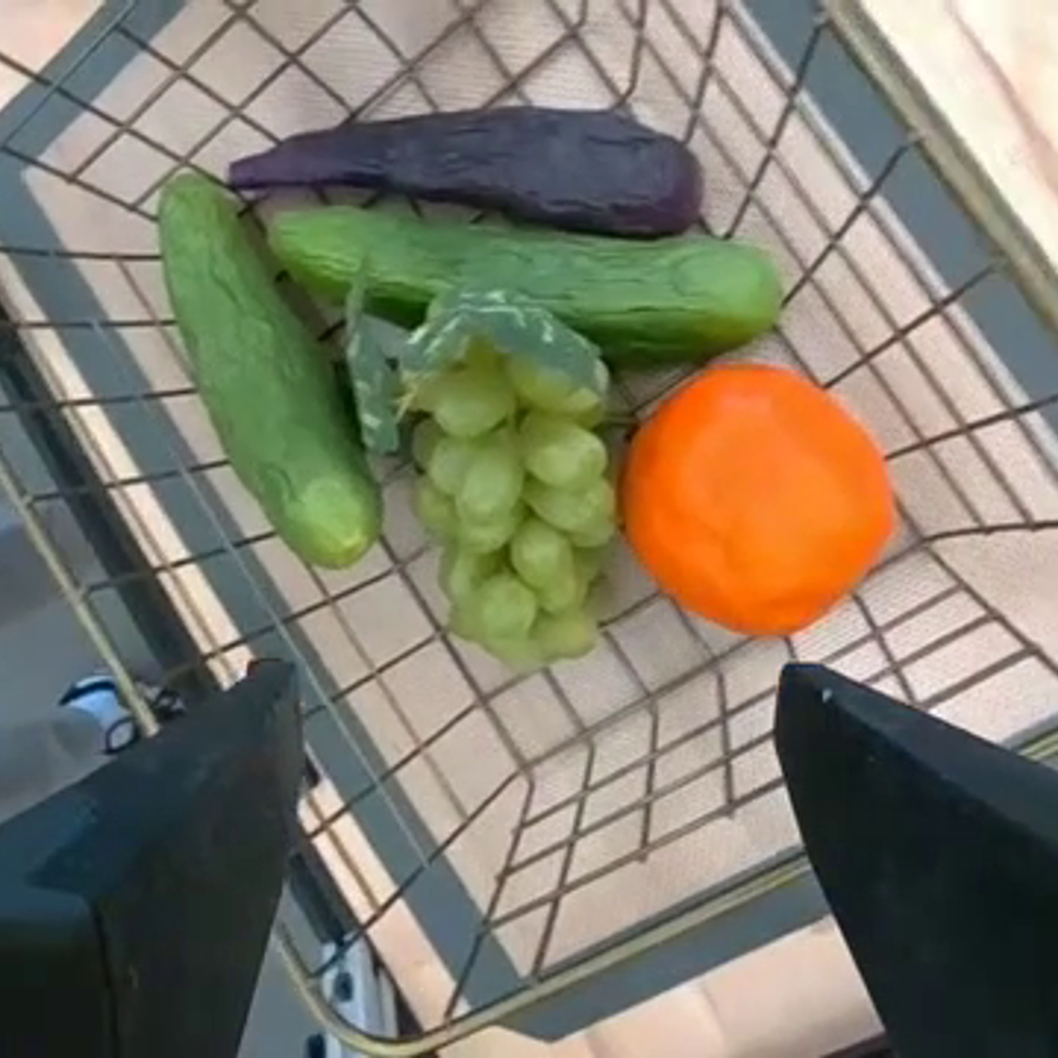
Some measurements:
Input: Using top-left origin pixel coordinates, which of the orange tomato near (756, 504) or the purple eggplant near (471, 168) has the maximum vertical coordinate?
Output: the orange tomato
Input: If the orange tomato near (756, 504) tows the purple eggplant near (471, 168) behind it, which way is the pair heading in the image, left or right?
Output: right
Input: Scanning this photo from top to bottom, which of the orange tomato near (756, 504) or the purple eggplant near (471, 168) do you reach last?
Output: the orange tomato
